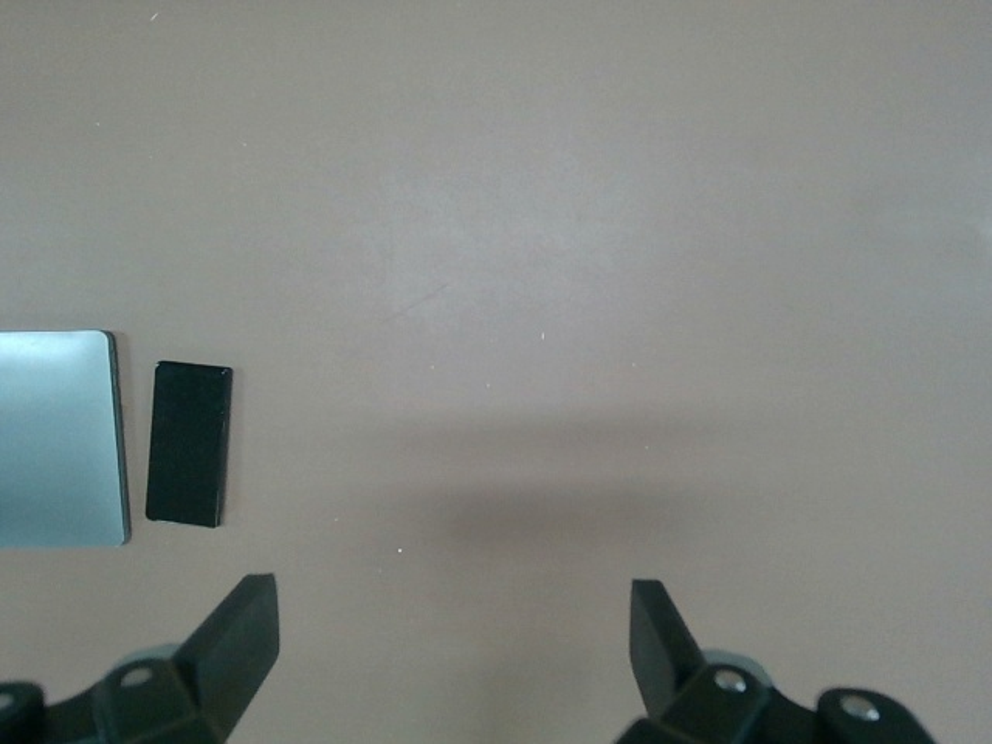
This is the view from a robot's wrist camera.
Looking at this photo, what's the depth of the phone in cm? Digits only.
57.1
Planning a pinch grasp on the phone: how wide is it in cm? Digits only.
7.4
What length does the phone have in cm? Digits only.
15.4
